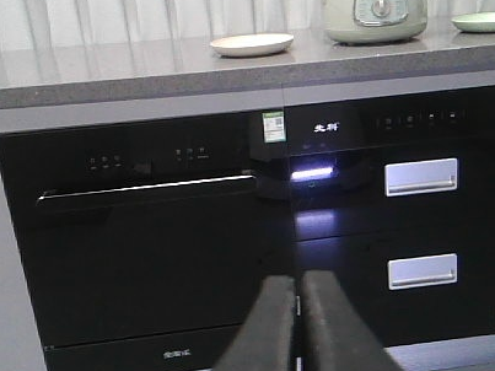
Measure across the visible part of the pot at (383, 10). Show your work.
True size ≈ 24.1 cm
Edge pixels: (324, 16), (427, 7)
Size in pixels = sqrt((427 - 324)^2 + (16 - 7)^2) = 103 px
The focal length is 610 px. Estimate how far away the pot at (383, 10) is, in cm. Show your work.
Distance = focal length * true size / size in pixels = 610 * 24.1 / 103 = 142.7 cm
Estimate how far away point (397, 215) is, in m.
1.341
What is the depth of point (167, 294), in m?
1.337
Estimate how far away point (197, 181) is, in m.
1.260
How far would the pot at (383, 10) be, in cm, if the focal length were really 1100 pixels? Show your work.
Distance = focal length * true size / size in pixels = 1100 * 24.1 / 103 = 257.4 cm
